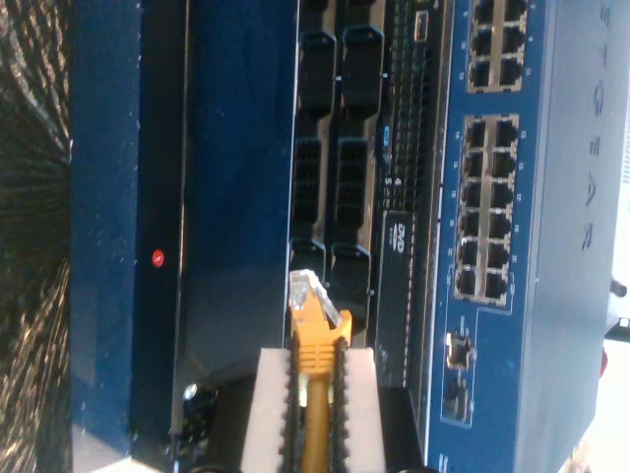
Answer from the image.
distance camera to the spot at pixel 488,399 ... 29 centimetres
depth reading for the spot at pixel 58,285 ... 34 centimetres
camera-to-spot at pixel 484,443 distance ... 29 centimetres
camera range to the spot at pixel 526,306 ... 28 centimetres
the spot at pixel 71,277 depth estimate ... 35 centimetres
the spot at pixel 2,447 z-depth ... 32 centimetres
